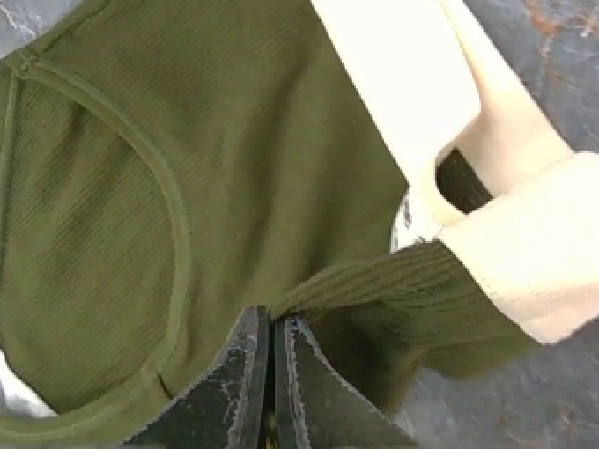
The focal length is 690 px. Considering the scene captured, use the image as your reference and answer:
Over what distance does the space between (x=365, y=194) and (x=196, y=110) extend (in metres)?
0.068

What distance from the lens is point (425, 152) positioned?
22.1cm

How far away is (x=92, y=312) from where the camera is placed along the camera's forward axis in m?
0.264

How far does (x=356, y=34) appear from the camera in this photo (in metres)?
0.229

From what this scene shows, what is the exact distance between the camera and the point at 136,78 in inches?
9.86

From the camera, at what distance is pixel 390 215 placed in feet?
0.769

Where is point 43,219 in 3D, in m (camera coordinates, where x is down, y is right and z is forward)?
(-0.002, -0.100, 0.266)

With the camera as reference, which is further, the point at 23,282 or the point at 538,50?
the point at 23,282

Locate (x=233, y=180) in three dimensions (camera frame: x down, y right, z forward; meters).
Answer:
(-0.016, -0.024, 0.246)

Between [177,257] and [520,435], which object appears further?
[177,257]

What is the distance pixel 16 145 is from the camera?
267mm

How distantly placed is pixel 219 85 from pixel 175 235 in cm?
5.7

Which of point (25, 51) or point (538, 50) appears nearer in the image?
point (538, 50)

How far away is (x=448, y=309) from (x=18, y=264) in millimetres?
193

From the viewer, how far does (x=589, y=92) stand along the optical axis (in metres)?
0.218

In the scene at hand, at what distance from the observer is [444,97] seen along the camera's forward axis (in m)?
0.221

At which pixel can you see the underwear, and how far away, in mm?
(162, 157), 251 mm

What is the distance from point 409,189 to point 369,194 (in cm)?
2.0
